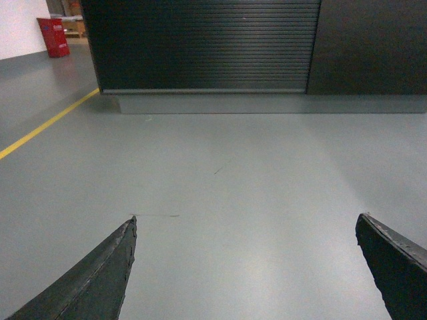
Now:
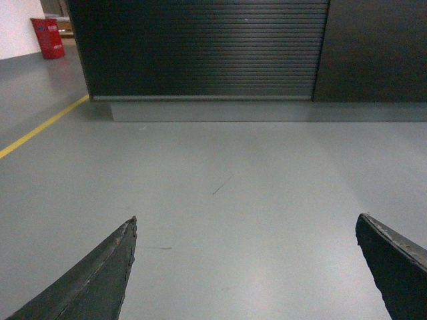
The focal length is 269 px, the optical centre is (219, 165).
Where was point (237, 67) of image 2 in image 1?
[236, 62]
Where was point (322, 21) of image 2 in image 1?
[314, 19]
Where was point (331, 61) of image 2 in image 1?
[323, 56]
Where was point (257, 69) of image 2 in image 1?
[255, 64]
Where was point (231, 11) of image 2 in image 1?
[230, 10]
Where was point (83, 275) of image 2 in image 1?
on the gripper
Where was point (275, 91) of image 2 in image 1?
[272, 84]
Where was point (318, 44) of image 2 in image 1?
[311, 40]
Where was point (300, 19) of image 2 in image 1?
[294, 18]
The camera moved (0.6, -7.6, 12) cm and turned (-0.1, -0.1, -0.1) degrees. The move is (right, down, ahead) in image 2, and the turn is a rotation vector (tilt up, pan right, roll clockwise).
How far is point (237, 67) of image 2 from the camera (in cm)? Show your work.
Match in image 1: (236, 62)
Lens distortion: small
Corrected for the turn = (236, 62) rotated by (0.1, 0.1, 0.1) degrees = (237, 61)
Shift in y = 61 − 67 = -6 px, too small to triangulate
Depth ≈ 150.9 cm
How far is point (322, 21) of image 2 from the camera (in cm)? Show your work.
Match in image 1: (314, 19)
Lens distortion: small
Corrected for the turn = (314, 19) rotated by (0.1, 0.1, 0.1) degrees = (315, 18)
Shift in x = 315 − 322 = -7 px, too small to triangulate
Depth ≈ 138.3 cm
